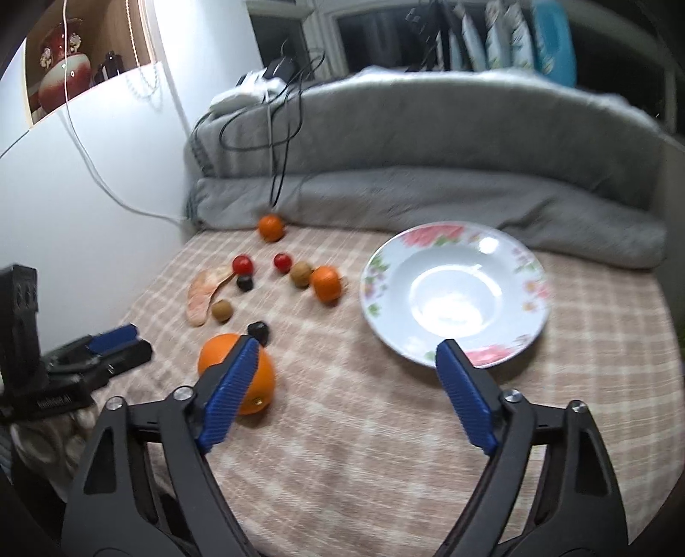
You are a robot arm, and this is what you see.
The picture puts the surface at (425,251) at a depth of 0.28m.
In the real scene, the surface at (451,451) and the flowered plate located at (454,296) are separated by 0.15m, point to point.
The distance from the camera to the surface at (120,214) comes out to 0.34m.
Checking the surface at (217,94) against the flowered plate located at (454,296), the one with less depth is the flowered plate located at (454,296).
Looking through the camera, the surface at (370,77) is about 0.28m away.
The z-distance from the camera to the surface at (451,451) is 0.14m.
